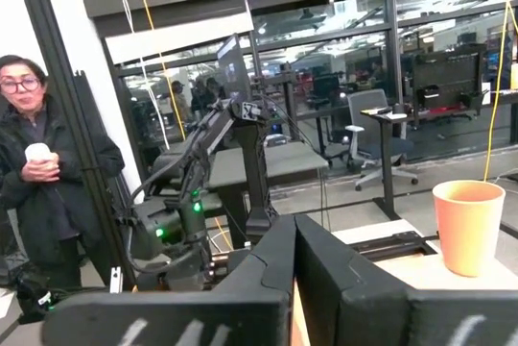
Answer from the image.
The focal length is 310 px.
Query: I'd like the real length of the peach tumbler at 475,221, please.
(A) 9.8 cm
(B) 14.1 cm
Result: (B) 14.1 cm
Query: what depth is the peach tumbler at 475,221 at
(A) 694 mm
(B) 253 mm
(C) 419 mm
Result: (C) 419 mm
